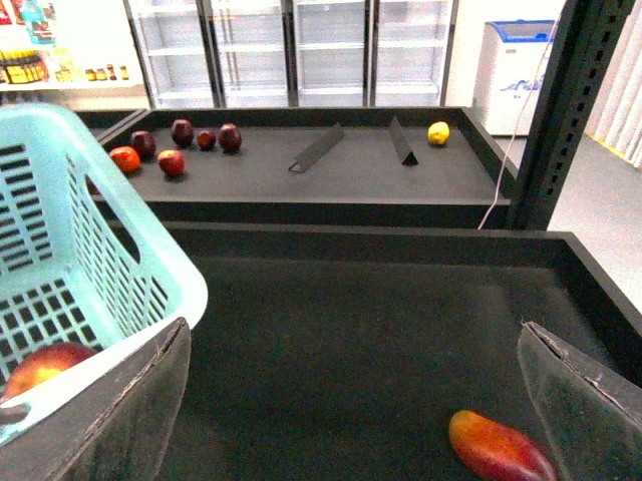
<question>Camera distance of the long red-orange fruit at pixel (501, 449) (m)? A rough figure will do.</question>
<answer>About 0.43 m from the camera.</answer>
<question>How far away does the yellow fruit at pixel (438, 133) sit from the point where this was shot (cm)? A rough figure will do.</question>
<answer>Looks like 130 cm.</answer>
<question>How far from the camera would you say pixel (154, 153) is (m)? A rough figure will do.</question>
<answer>It's 1.31 m away.</answer>
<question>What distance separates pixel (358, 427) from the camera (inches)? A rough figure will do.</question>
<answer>It's about 20 in away.</answer>
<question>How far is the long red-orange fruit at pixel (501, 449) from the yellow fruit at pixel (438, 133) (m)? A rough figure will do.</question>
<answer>Around 1.06 m, point to point.</answer>
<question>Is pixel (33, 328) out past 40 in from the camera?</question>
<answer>No.</answer>
